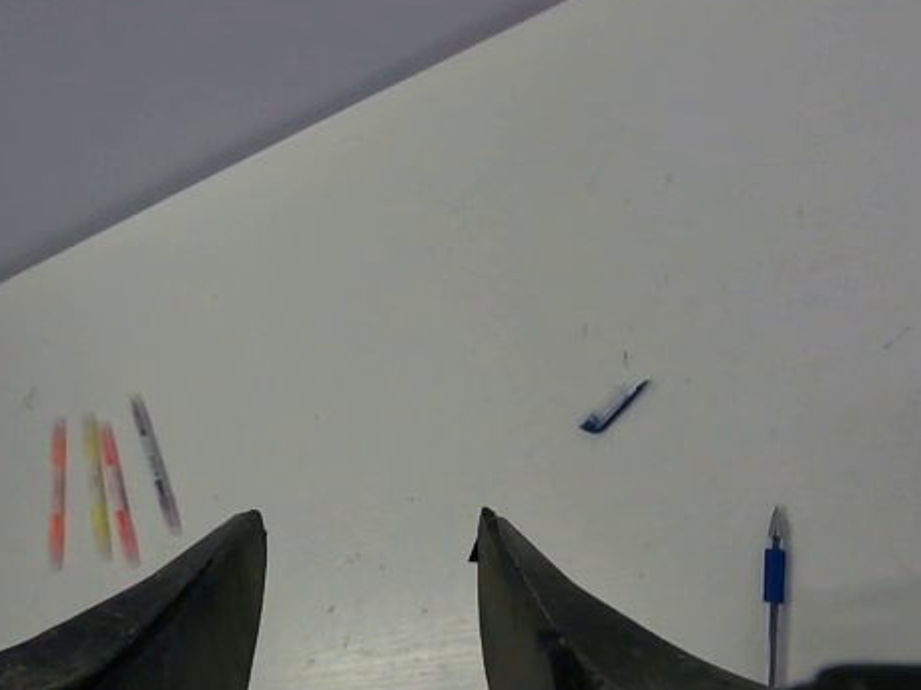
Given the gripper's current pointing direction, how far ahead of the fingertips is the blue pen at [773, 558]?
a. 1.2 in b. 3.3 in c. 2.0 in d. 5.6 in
d
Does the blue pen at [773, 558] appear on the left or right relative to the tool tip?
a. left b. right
b
